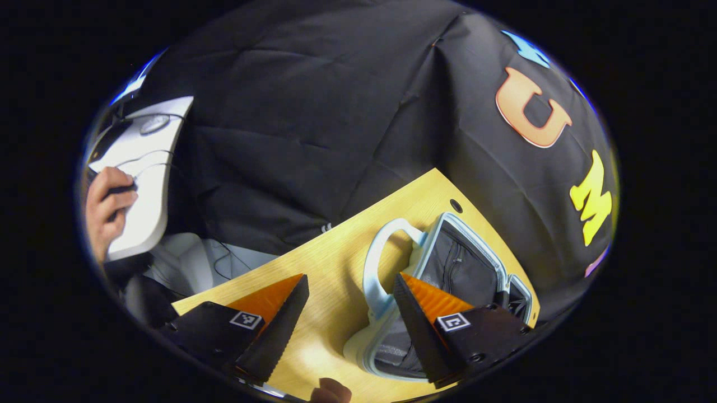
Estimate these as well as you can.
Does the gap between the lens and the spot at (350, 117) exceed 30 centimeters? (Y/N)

Y

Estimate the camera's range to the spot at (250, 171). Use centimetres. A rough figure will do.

55 centimeters or so.

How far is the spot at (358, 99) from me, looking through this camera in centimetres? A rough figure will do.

The depth is 47 centimeters.

